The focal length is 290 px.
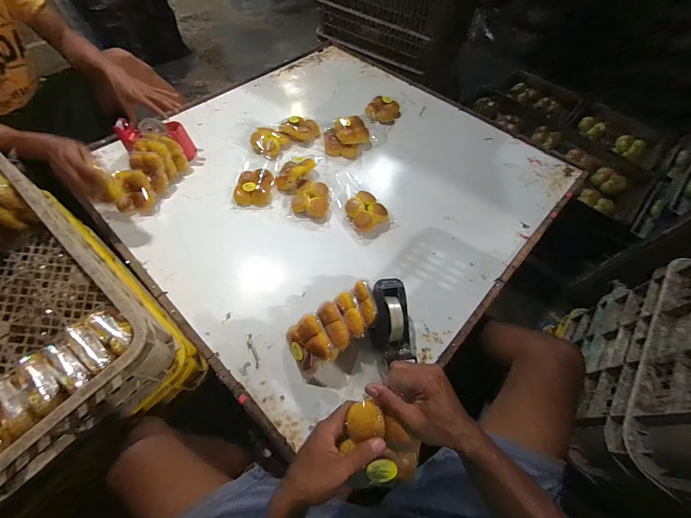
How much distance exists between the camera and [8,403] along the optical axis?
0.391 meters

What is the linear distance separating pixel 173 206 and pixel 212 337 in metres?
0.429

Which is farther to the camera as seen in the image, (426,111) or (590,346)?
(426,111)

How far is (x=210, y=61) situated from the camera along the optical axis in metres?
1.783

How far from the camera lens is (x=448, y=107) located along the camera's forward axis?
1.078 m

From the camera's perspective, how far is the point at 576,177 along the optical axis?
2.999 feet

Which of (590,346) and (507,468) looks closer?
(507,468)

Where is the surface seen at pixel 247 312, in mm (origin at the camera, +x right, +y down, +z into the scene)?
(-237, 129, 707)

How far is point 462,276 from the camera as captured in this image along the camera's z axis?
78.3 centimetres

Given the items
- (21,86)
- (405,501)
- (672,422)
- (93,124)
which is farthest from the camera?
(93,124)

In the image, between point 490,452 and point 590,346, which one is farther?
point 590,346

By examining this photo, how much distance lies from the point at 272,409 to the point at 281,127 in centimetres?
85.1

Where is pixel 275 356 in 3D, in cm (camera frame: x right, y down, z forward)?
(-15.9, 22.0, 66.2)

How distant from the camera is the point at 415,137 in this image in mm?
1059

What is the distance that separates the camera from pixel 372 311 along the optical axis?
614mm

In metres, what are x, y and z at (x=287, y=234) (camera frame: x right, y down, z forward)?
(-0.167, -0.071, 0.838)

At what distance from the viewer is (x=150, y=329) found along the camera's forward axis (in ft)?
1.471

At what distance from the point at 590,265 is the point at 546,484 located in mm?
904

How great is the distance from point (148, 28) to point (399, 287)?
1972 millimetres

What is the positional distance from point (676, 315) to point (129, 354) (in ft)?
2.608

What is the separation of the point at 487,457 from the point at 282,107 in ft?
3.983

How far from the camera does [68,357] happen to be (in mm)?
425

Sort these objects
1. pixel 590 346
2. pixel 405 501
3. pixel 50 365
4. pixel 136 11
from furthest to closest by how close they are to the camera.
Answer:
1. pixel 136 11
2. pixel 590 346
3. pixel 405 501
4. pixel 50 365
